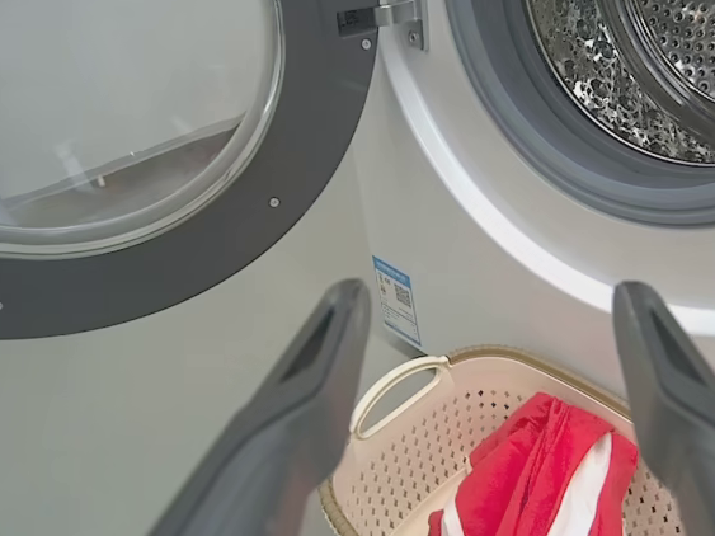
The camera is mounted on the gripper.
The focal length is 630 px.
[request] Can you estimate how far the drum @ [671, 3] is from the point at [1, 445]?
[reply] 92.9 cm.
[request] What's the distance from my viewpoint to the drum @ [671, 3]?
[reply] 69.3 cm.
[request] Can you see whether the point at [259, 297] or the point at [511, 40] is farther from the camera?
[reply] The point at [259, 297].
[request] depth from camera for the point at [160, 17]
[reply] 42.0 cm.
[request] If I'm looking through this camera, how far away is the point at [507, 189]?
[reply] 51.2 cm.
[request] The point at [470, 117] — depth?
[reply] 51.2 cm.
